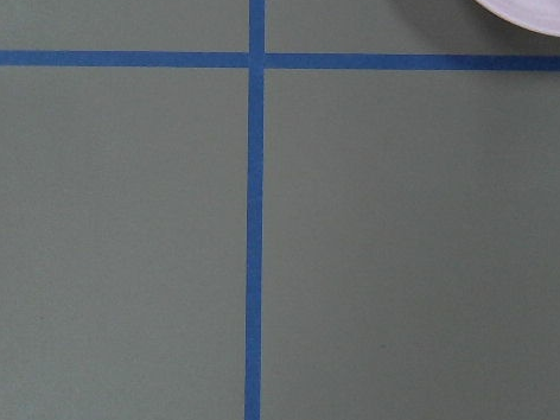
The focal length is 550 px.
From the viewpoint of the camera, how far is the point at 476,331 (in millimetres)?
354

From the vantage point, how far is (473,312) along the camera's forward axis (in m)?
0.35

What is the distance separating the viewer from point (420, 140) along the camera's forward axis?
350 mm

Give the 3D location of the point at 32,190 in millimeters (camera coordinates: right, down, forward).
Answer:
(-158, -13, 357)

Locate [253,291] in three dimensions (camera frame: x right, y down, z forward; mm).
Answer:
(-17, 52, 357)

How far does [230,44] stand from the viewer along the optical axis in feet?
1.15

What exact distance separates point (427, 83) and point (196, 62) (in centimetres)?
14.9

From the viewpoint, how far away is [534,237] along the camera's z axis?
0.35 metres

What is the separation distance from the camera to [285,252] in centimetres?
35.5

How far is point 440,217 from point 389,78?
0.313ft

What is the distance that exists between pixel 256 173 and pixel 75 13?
0.15 metres

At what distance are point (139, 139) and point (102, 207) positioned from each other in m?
0.05

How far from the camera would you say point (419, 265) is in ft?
1.16

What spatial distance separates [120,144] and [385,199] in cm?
17.3

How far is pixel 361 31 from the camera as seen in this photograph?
0.35m

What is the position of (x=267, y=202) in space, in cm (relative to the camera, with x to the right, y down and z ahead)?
(-0.8, -0.5, 35.4)

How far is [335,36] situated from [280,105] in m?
0.06

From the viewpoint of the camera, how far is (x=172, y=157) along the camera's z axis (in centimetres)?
35.4
